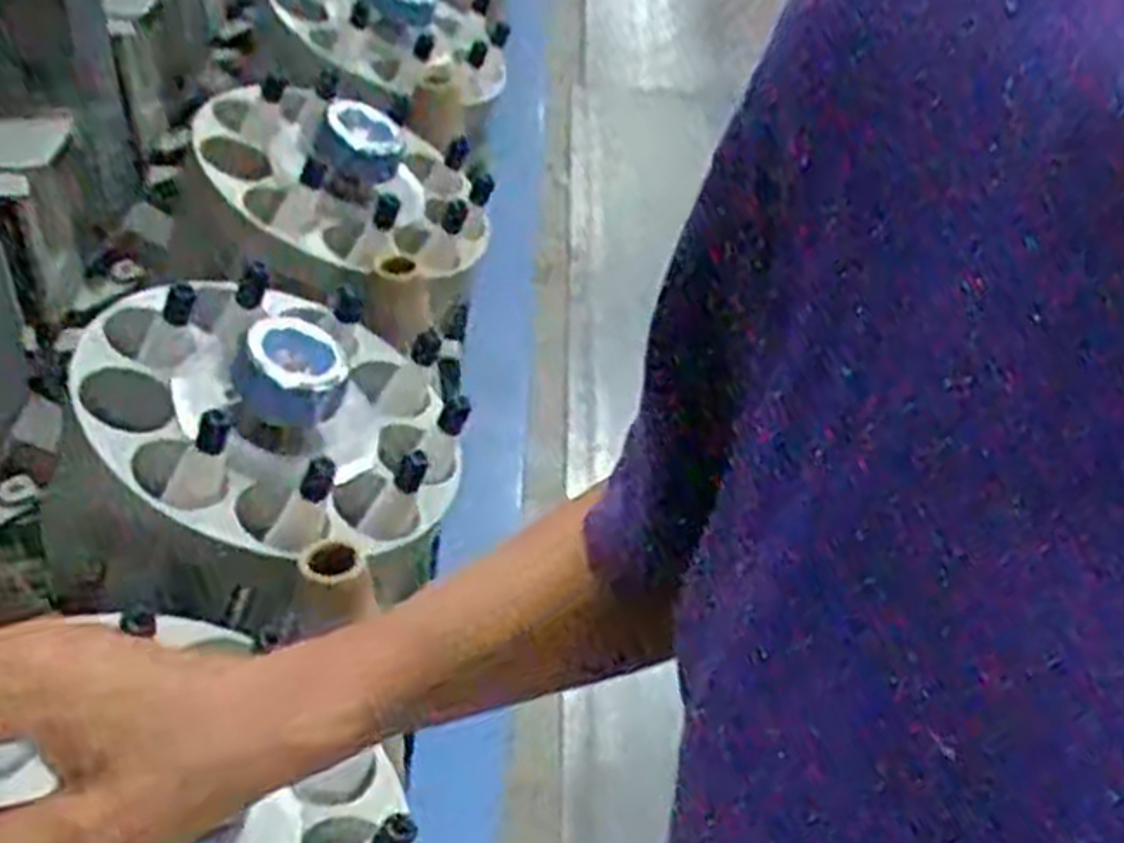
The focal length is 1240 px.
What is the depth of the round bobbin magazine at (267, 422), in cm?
82.4
